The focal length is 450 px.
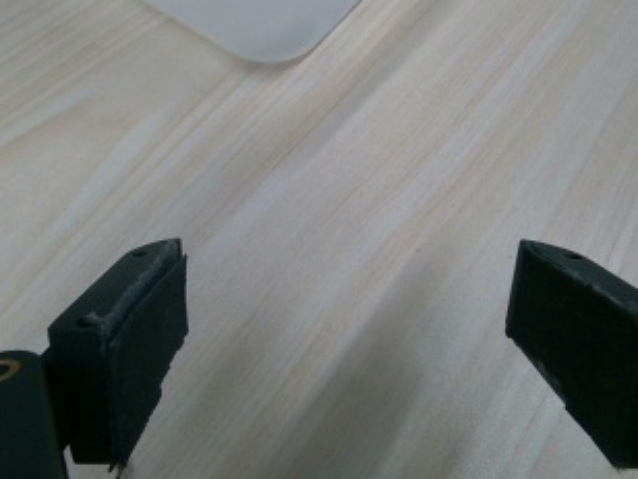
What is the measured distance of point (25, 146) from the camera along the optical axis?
0.144 metres

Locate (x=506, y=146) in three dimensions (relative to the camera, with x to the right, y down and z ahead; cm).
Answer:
(6.7, -3.3, 16.1)

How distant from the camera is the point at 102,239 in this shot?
0.134 m

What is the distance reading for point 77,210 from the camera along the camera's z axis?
0.450 ft

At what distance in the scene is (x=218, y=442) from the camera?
0.116 m

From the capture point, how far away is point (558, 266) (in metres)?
0.084

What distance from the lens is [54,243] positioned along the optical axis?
132 mm

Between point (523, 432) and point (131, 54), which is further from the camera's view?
point (131, 54)

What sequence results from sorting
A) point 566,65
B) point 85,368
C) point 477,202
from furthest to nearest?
point 566,65
point 477,202
point 85,368

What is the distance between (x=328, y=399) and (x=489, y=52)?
14.6 cm

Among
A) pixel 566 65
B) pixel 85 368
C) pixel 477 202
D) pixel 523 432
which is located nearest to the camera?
pixel 85 368

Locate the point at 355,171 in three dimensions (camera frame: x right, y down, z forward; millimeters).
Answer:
(12, -23, 152)

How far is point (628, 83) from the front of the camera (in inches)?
7.05

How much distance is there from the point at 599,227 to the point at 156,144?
151 mm

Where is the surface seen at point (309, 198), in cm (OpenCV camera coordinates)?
(-0.3, -1.3, 14.6)

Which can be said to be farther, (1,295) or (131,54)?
(131,54)

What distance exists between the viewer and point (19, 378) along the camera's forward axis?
6.0cm

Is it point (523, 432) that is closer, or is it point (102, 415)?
point (102, 415)

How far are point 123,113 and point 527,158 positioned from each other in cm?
14.2

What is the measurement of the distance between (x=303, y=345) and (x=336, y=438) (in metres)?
0.026

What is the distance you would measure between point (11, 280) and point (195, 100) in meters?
0.082

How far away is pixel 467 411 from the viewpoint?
4.89 inches

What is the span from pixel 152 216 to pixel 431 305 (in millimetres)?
90
